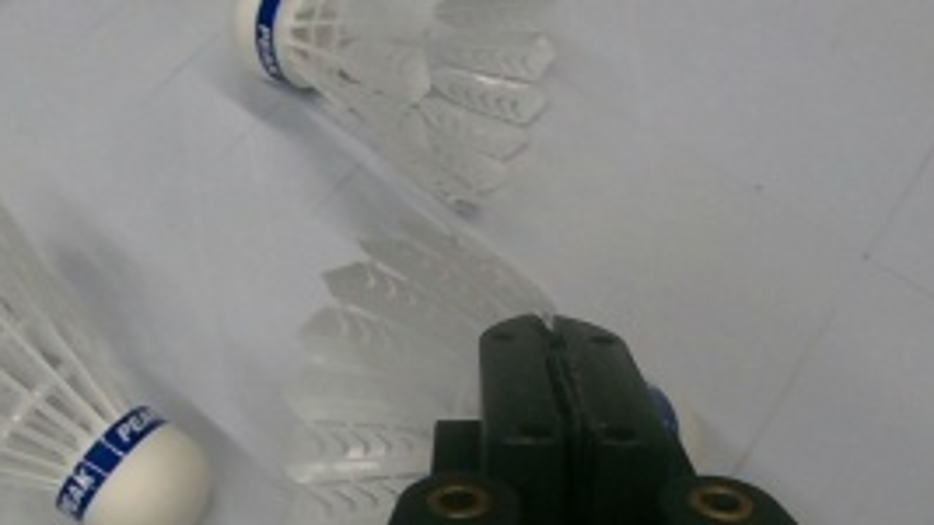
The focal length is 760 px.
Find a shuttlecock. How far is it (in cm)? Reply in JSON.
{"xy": [418, 40], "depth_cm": 15.1}
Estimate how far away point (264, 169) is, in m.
0.199
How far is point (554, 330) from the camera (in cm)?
11.9
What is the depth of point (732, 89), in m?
0.210
